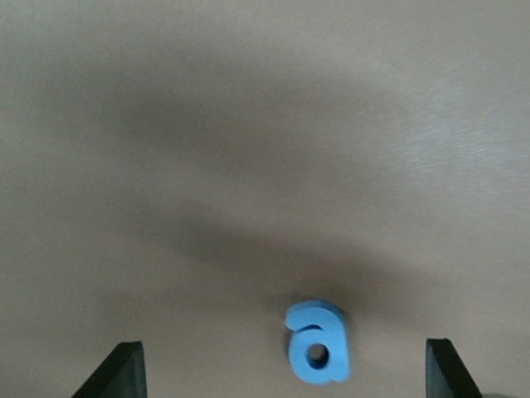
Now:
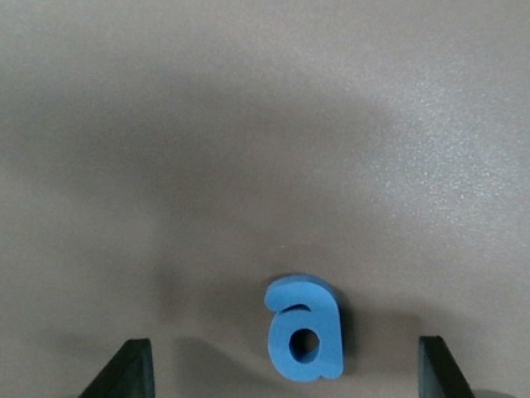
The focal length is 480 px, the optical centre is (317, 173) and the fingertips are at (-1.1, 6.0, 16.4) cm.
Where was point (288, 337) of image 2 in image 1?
[304, 350]
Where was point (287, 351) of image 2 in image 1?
[304, 361]
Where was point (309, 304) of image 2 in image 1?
[321, 324]
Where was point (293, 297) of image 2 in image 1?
[308, 319]
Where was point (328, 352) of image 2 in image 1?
[336, 361]
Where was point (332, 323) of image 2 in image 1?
[340, 338]
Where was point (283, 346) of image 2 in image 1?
[301, 357]
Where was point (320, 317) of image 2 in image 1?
[330, 334]
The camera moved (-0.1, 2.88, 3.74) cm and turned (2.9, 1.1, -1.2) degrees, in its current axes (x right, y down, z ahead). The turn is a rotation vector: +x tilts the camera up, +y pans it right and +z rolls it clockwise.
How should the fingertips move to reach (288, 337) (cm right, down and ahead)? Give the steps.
Match in image 1: (304, 350)
Lens distortion: small
Without the rotation = (304, 350) rotated by (-2.9, -1.1, 1.2) degrees = (290, 378)
Disparity in y = 378 - 337 = 41 px
Pixels from centre = 378 - 173 = 205 px
Depth = (focal length × move down - pixels from centre × move ahead) / disparity = (480 × 2.88 - 205 × 3.74) / 41 = (1382.4 - 766.7) / 41 = 615.7 / 41 = 15.0 cm
Right of the camera = (x - centre x) × depth / focal length = (288 - 317) × 15.0 / 480 = -0.9 cm
Down from the camera = (y - centre y) × depth / focal length = (337 - 173) × 15.0 / 480 = 5.1 cm
From the fingertips = (right, down, depth) - fingertips = (-0.9, 5.1, 15.0) - (-1.1, 6.0, 16.4) = (0.2, -0.9, -1.4) cm
Would the fingertips close on that exact spot? yes
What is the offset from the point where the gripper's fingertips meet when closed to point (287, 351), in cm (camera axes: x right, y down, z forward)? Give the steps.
Match in image 1: (304, 361)
Lens distortion: small
Without the rotation = (304, 361) rotated by (-2.9, -1.1, 1.2) degrees = (290, 389)
Disparity in y = 389 - 351 = 38 px
Pixels from centre = 389 - 173 = 216 px
Depth = (focal length × move down - pixels from centre × move ahead) / disparity = (480 × 2.88 - 216 × 3.74) / 38 = (1382.4 - 807.84) / 38 = 574.56 / 38 = 15.1 cm
Right of the camera = (x - centre x) × depth / focal length = (287 - 317) × 15.1 / 480 = -0.9 cm
Down from the camera = (y - centre y) × depth / focal length = (351 - 173) × 15.1 / 480 = 5.6 cm
From the fingertips = (right, down, depth) - fingertips = (-0.9, 5.6, 15.1) - (-1.1, 6.0, 16.4) = (0.2, -0.4, -1.3) cm
Would the fingertips close on that exact spot? yes
